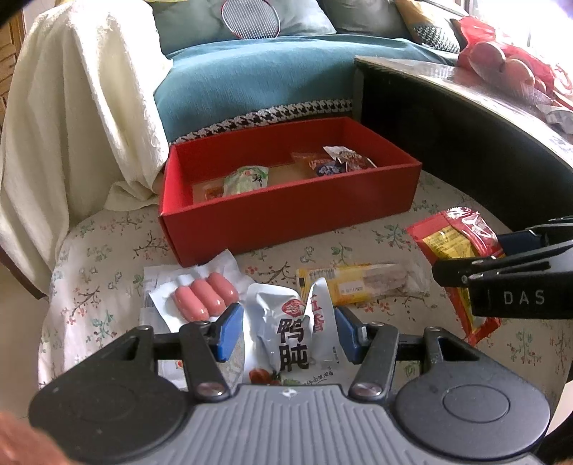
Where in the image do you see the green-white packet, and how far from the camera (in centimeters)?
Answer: (247,179), 34 centimeters
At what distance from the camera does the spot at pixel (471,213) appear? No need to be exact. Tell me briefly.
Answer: Along the camera's viewing axis, the spot at pixel (471,213) is 18 centimeters out.
